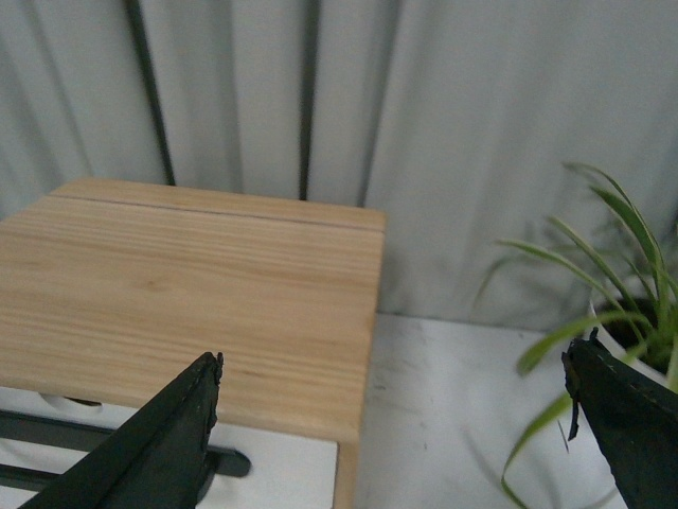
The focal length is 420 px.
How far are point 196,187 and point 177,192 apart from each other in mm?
48

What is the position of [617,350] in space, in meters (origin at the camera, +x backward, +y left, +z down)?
(-0.398, -0.265, 0.087)

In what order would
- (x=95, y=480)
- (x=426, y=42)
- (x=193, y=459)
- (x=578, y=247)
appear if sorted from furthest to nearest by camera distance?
(x=578, y=247)
(x=426, y=42)
(x=193, y=459)
(x=95, y=480)

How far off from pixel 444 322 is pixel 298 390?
1.325ft

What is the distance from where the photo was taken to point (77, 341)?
0.271 metres

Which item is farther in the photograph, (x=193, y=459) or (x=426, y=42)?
(x=426, y=42)

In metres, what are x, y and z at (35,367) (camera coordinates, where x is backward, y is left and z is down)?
(-0.251, 0.183, 0.065)

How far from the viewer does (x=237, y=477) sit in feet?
0.860

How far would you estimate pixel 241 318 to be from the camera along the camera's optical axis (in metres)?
0.296

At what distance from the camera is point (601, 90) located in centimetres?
39.0

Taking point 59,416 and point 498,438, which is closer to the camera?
point 59,416

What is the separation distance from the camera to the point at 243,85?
0.415 metres

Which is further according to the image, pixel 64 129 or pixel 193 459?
pixel 64 129

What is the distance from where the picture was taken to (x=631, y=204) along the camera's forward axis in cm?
45.1

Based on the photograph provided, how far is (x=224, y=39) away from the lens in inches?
15.93

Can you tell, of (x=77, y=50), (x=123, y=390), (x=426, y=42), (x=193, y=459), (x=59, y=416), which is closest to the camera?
(x=193, y=459)

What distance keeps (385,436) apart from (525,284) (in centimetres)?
26.1

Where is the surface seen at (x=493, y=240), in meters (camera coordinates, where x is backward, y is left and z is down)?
(-0.507, -0.185, -0.023)

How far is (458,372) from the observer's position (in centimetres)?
53.6

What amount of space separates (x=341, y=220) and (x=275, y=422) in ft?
0.770

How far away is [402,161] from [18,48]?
0.414 meters

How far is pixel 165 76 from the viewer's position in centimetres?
42.1

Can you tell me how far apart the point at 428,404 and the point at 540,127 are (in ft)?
1.072
